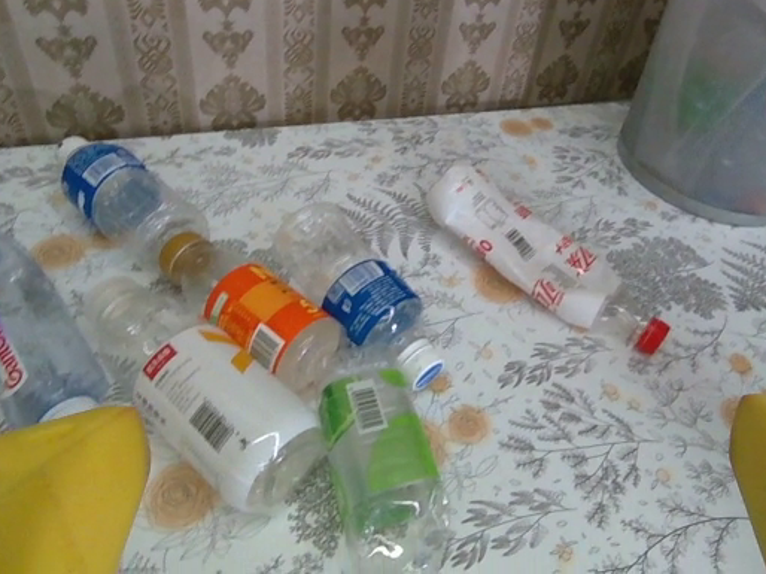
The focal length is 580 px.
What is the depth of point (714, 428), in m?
0.434
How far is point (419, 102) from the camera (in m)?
0.719
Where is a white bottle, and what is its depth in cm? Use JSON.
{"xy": [231, 418], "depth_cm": 31.4}
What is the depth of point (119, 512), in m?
0.088
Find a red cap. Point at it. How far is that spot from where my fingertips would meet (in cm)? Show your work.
Where the fingertips would meet: at (435, 429), depth ≈ 9.4 cm
Red cap: at (654, 331), depth ≈ 46.1 cm
Ahead = object depth - fingertip depth = 46.1 - 9.4 = 36.7 cm
Right of the fingertips ≈ 18.3 cm
Down from the fingertips ≈ 5.7 cm
Straight-line distance = sqrt(ahead^2 + right^2 + down^2) = sqrt(36.7^2 + 18.3^2 + 5.7^2) = 41.4 cm
